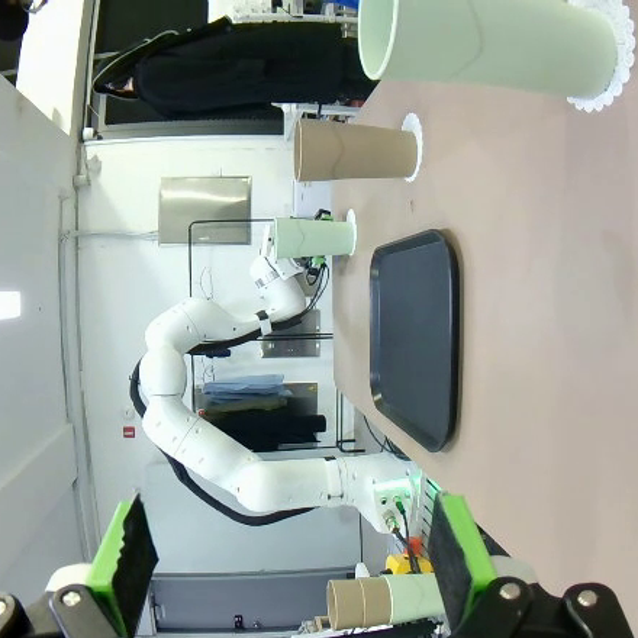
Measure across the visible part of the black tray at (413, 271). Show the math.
Real size ≈ 26.2 cm
Edge pixels: (414, 237), (414, 438)
Size in the image = 438 - 237 = 201 px
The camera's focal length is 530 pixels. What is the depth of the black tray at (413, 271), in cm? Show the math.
Distance = focal length · real size / size in the image = 530 · 26.2 / 201 = 69.1 cm
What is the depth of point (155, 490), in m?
4.433
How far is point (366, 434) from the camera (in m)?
4.310
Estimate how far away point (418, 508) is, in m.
1.062
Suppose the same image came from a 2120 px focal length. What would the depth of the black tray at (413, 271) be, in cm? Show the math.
Distance = focal length · real size / size in the image = 2120 · 26.2 / 201 = 276.3 cm
